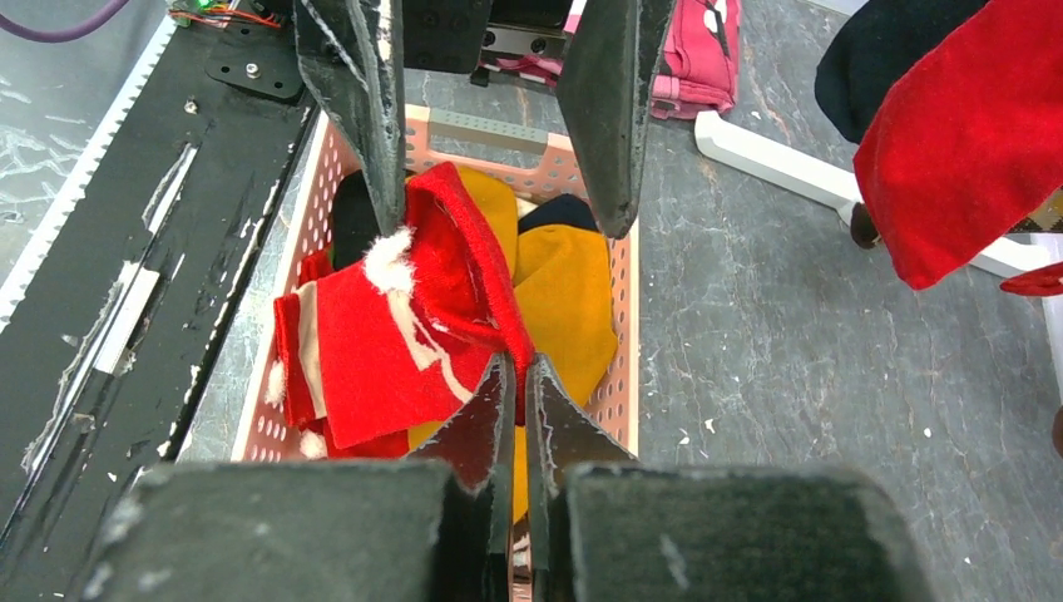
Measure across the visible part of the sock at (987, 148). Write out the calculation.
Real size ~ 6.7 cm
Edges: (917, 63), (1036, 207)
Apparent size = sqrt((1036 - 917)**2 + (207 - 63)**2) = 187 px
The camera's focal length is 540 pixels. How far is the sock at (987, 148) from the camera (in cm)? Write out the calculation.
Depth = focal length * real size / apparent size = 540 * 6.7 / 187 = 19.3 cm
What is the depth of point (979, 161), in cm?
19.1
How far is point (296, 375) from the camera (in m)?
0.294
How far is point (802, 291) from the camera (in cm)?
47.4
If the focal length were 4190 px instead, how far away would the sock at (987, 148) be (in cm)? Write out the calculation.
Depth = focal length * real size / apparent size = 4190 * 6.7 / 187 = 150.1 cm
